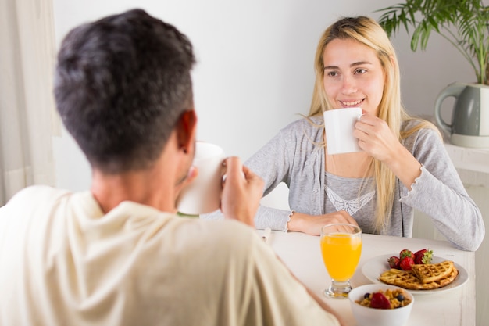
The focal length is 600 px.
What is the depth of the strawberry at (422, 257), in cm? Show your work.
Edges: (414, 255), (432, 255)
Actual span ~ 3.9 cm
Apparent span = 432 - 414 = 18 px
Distance from the camera = focal length * actual span / apparent span = 600 * 3.9 / 18 = 130.0 cm
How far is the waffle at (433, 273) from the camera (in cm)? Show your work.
Edges: (414, 274), (455, 268)
Actual span ~ 8.1 cm
Apparent span = sqrt((455 - 414)**2 + (274 - 268)**2) = 41 px
Distance from the camera = focal length * actual span / apparent span = 600 * 8.1 / 41 = 118.5 cm
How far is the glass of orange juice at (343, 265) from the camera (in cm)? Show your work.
Edges: (341, 223), (341, 298)
Actual span ~ 14.5 cm
Apparent span = 298 - 223 = 75 px
Distance from the camera = focal length * actual span / apparent span = 600 * 14.5 / 75 = 116.0 cm
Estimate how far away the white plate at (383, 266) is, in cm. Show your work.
Edges: (361, 272), (469, 277)
Actual span ~ 21.9 cm
Apparent span = sqrt((469 - 361)**2 + (277 - 272)**2) = 108 px
Distance from the camera = focal length * actual span / apparent span = 600 * 21.9 / 108 = 121.7 cm
